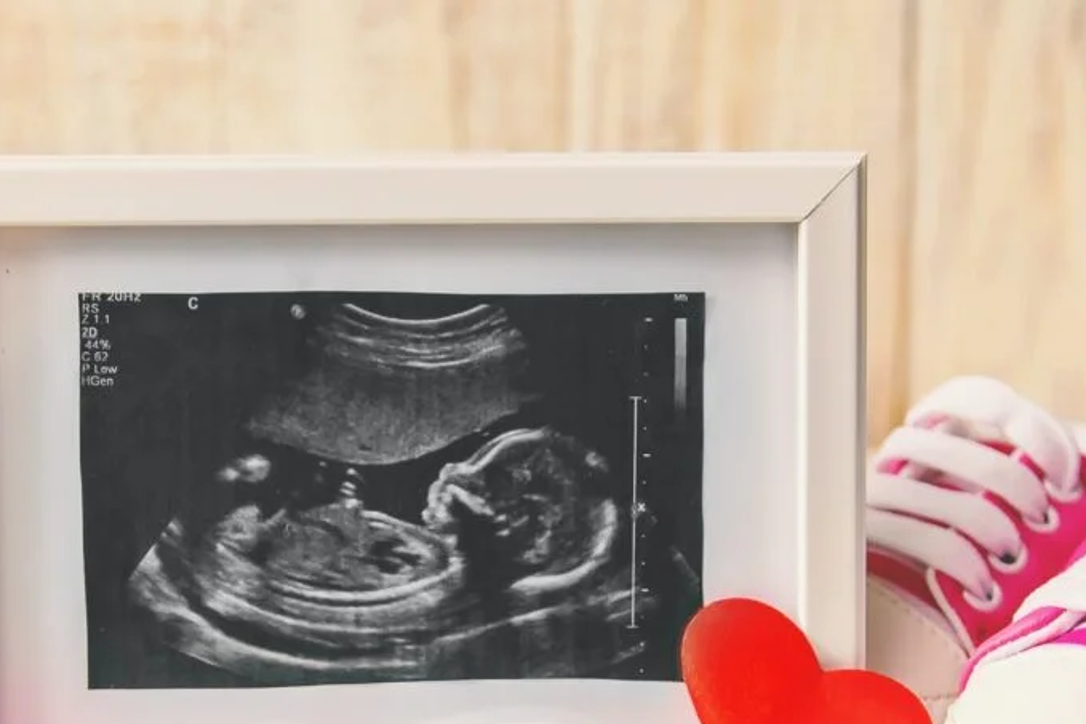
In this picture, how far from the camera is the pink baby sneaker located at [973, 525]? Somewhere near 43.9 centimetres.
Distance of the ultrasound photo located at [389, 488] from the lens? The depth is 41.1 centimetres.
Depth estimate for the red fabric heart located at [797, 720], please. It's 40.5 centimetres away.
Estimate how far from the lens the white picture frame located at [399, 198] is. The camera is 40.6 centimetres from the white picture frame located at [399, 198].
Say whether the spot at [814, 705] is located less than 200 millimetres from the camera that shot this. no
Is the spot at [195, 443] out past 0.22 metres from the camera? yes
